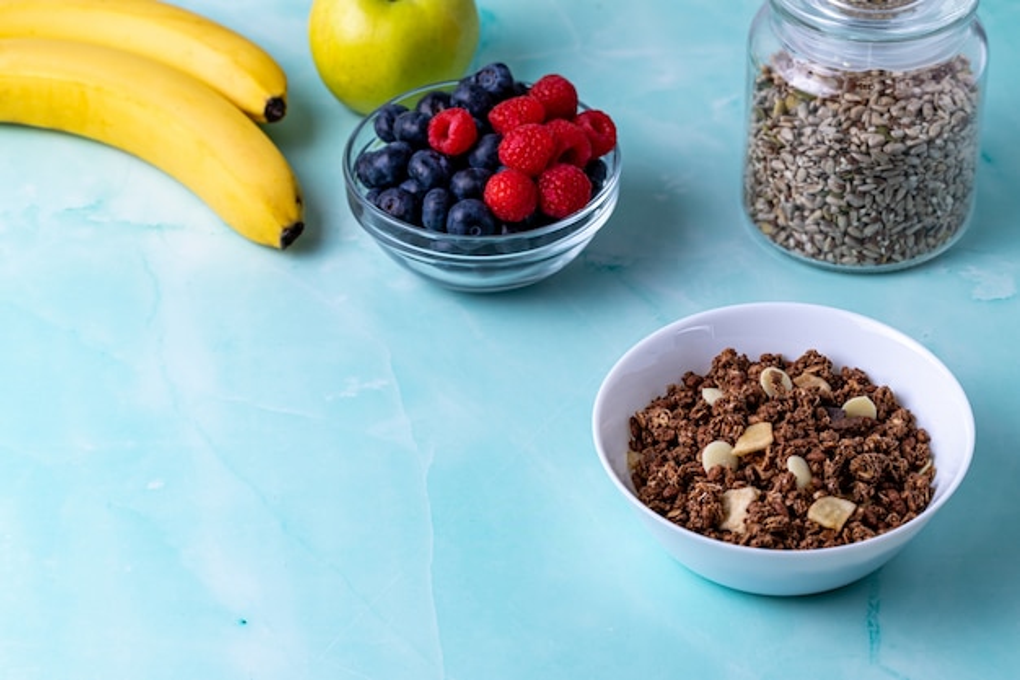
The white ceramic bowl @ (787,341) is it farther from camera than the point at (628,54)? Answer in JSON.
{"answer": false}
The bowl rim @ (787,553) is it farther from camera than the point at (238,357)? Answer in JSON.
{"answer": false}
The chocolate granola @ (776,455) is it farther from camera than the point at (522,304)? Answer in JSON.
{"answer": false}
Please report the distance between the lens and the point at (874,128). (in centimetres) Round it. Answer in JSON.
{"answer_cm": 95}
